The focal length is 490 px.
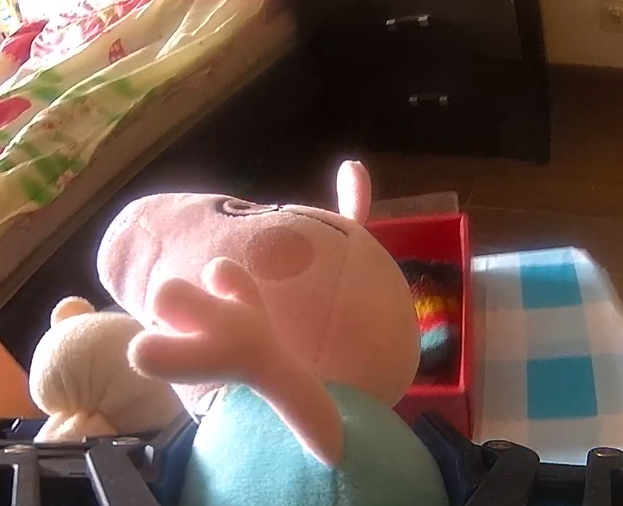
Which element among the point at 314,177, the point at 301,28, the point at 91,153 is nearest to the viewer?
the point at 91,153

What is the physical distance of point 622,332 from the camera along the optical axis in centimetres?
34.5

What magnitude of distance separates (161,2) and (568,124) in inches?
40.29

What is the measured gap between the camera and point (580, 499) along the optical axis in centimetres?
7.2

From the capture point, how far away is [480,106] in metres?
1.002

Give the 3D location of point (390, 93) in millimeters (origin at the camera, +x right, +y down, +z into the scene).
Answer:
(181, -370, 1083)

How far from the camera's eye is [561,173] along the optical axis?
3.206 feet

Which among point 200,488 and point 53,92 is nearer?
point 200,488

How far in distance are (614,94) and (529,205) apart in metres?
0.572

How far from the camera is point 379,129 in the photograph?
3.846 feet

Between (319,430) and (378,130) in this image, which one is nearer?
(319,430)

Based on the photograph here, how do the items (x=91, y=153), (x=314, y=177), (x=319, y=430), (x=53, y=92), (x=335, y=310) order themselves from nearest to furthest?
1. (x=319, y=430)
2. (x=335, y=310)
3. (x=91, y=153)
4. (x=53, y=92)
5. (x=314, y=177)

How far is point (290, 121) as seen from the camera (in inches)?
43.30

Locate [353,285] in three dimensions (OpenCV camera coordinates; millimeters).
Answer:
(10, 7, 112)

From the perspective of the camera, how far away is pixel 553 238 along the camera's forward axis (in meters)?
0.837

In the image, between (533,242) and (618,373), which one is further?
(533,242)

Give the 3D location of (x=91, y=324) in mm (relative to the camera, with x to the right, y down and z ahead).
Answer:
(-101, 31, 208)

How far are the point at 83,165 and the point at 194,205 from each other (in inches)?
23.51

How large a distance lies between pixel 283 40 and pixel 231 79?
21.1 cm

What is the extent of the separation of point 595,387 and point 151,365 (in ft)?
1.159

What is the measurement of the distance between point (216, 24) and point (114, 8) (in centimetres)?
56.0

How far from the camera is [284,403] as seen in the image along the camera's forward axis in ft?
0.273

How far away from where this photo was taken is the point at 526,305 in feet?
1.325
